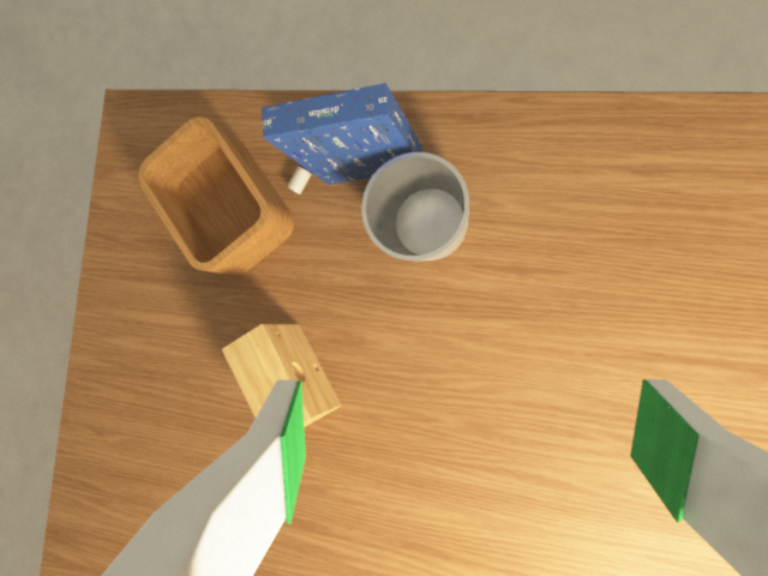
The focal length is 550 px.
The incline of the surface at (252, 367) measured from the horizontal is 0°.
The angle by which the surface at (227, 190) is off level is 0°.
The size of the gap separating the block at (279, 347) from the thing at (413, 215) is 11.2 centimeters.
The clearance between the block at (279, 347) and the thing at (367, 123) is 13.5 centimeters.
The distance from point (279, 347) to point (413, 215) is 16.5 centimeters.
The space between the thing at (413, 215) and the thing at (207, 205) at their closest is 9.1 centimeters.
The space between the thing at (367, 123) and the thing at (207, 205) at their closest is 4.5 centimeters.
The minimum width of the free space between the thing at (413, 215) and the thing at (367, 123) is 0.7 centimeters.
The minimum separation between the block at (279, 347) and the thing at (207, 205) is 7.2 centimeters.
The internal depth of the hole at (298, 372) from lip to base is 0.3 centimeters.
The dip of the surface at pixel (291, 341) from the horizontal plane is 90°.
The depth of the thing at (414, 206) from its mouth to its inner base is 6.8 centimeters.
